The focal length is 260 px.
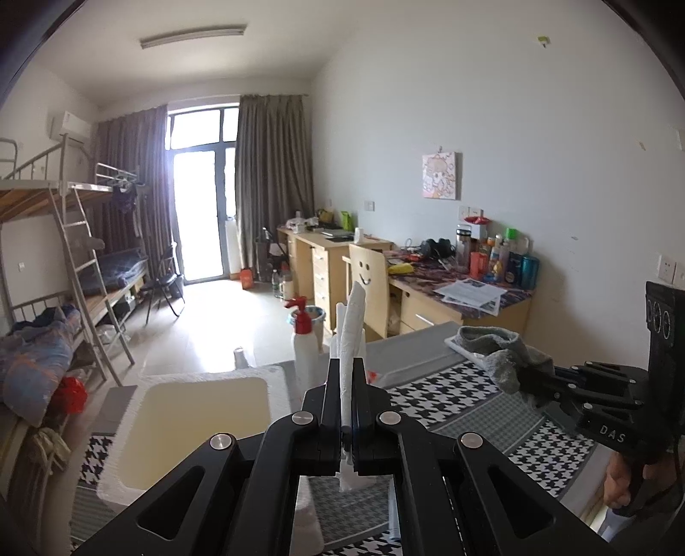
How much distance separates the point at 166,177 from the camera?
2710 millimetres

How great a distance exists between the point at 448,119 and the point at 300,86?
302.9 cm

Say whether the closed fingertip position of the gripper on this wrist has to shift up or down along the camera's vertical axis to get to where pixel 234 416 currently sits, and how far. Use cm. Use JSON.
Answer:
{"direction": "down", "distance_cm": 10.0}

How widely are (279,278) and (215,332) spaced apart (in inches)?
40.74

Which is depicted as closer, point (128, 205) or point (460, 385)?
point (460, 385)

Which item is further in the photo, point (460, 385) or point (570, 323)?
point (570, 323)

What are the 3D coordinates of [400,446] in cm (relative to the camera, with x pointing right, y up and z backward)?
(1.6, -4.3, -6.7)

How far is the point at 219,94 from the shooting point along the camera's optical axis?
2581mm

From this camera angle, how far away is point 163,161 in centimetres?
258.2

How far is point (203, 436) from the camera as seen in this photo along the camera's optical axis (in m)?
0.26

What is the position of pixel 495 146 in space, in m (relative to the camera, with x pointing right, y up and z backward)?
(0.780, 0.782, -1.036)

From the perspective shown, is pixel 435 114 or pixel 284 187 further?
pixel 284 187

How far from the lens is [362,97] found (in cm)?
199.0

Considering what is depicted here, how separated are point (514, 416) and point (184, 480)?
0.50 m

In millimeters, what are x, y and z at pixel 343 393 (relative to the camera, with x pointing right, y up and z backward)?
(-1, -36, -95)

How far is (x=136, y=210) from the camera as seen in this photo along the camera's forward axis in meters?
2.37

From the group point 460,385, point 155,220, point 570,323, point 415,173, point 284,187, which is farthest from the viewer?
point 284,187

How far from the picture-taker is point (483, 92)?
951mm

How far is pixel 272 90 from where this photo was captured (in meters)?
2.87

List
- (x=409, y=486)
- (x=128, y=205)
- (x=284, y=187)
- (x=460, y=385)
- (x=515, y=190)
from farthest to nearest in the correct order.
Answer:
1. (x=284, y=187)
2. (x=128, y=205)
3. (x=515, y=190)
4. (x=460, y=385)
5. (x=409, y=486)

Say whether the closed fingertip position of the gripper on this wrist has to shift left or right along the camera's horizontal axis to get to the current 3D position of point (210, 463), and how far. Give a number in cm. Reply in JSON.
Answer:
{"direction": "left", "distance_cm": 3.7}

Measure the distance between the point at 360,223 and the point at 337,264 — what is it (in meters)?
0.81

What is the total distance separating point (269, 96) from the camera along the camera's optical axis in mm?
2887

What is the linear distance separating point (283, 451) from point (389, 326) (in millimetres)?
1217

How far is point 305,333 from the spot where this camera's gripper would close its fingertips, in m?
0.26

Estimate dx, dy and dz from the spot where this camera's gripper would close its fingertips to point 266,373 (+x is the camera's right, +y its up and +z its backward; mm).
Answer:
(-84, -47, -137)

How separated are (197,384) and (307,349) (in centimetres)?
17.1
